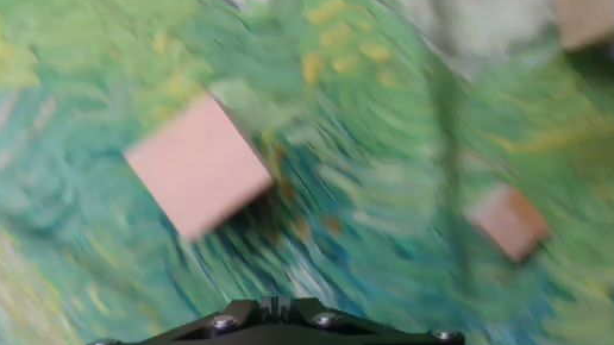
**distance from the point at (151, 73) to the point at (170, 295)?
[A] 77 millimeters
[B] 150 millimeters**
B

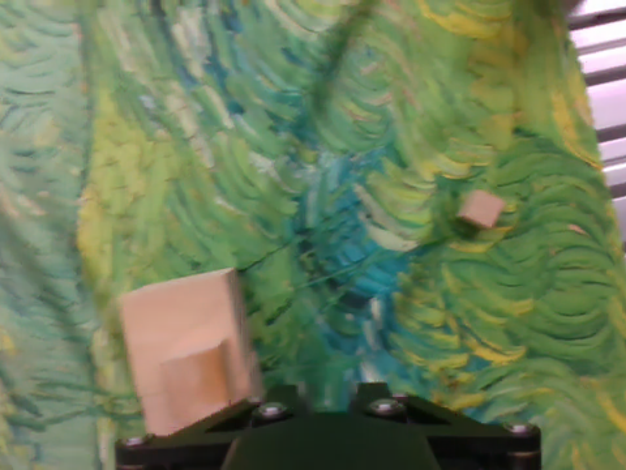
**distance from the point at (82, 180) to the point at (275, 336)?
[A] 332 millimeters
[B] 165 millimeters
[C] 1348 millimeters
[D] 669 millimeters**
B

